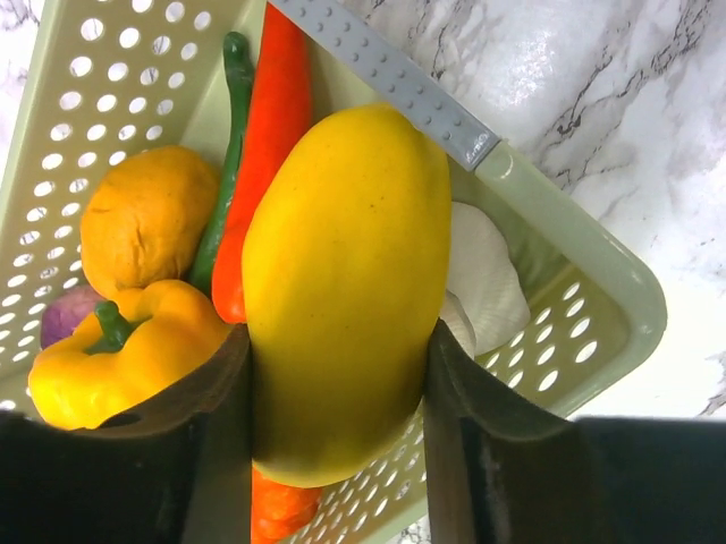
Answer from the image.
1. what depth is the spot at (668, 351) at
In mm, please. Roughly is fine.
188
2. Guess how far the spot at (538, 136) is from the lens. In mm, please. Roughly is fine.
180
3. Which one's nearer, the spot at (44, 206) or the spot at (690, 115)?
spot at (690, 115)
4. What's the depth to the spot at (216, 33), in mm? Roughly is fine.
202
